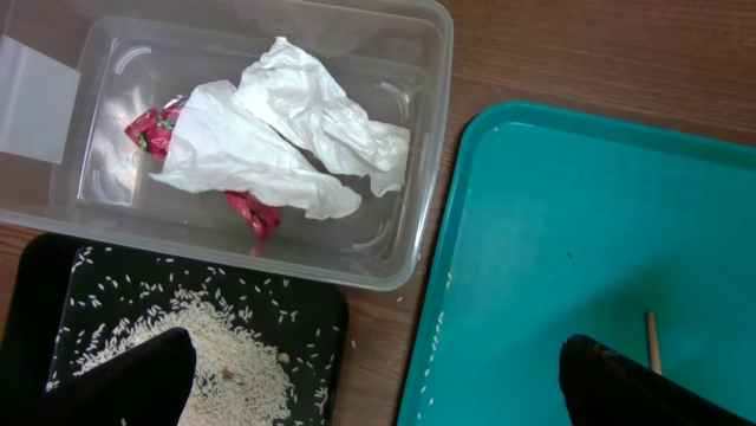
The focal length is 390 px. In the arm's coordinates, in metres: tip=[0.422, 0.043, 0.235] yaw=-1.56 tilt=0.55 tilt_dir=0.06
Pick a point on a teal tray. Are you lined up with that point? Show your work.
Teal tray: pixel (599, 225)
Going straight down, the gripper lands at: (384, 291)
Offset right in the picture ≈ 0.182 m
Offset up in the picture ≈ 0.046 m
Picture right, in the arm's axes = (cos(yaw), sin(yaw)) = (cos(-1.56), sin(-1.56)) = (0.011, -1.000)
Picture up, in the arm's axes = (-sin(yaw), cos(yaw)) = (1.000, 0.011)
Move = offset right × picture right + offset up × picture up = 0.182 × (0.011, -1.000) + 0.046 × (1.000, 0.011) = (0.048, -0.181) m
New position = tip + move = (0.422, 0.043) + (0.048, -0.181) = (0.470, -0.138) m
Length of the move = √(0.048² + (-0.181)²) = 0.187 m
Lined up (within 0.02 m)? 0.187 ≥ 0.02, so no
